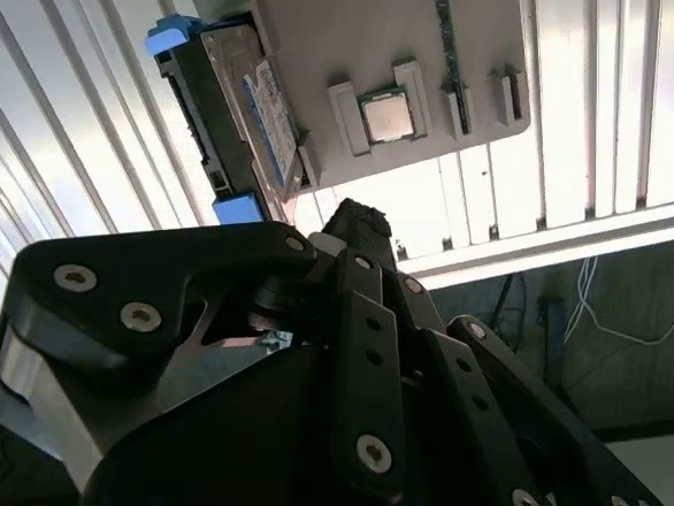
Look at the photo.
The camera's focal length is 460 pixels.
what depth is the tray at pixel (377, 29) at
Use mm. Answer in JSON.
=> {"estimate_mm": 309}
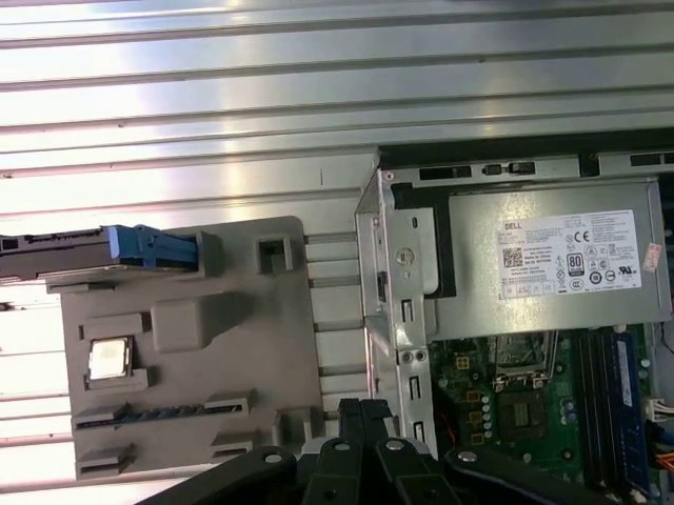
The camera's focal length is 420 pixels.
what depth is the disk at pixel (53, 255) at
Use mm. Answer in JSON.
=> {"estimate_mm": 219}
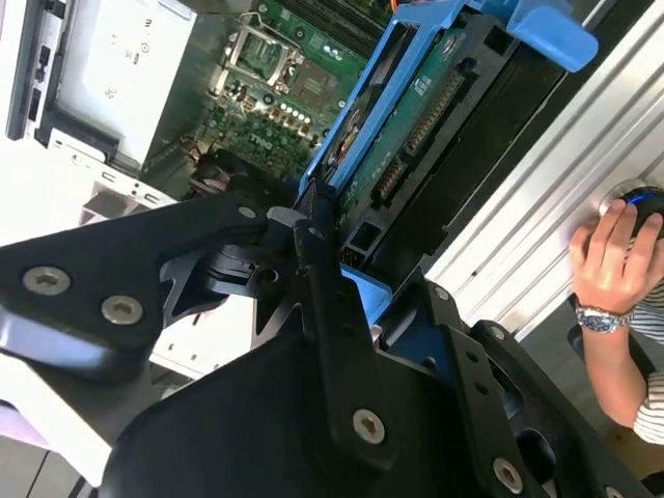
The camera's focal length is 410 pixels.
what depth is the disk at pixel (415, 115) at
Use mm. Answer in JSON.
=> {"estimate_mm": 118}
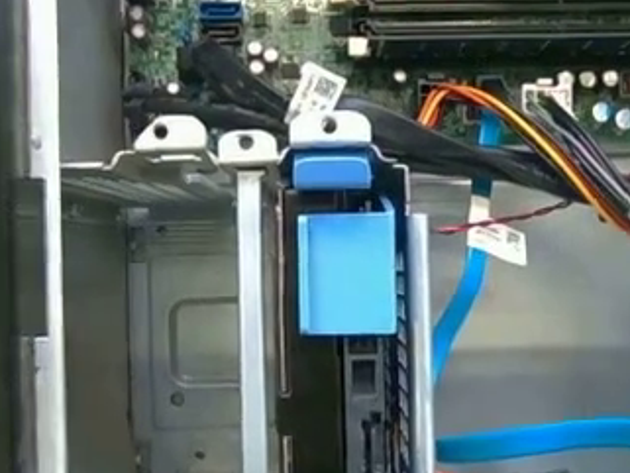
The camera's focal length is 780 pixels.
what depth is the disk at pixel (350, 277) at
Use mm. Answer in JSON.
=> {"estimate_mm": 167}
